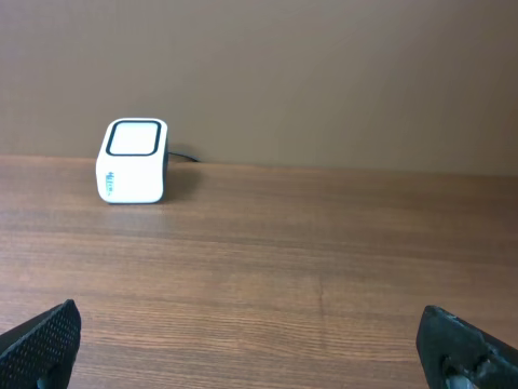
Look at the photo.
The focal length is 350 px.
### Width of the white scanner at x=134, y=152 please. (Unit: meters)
Approximately 0.093 meters.

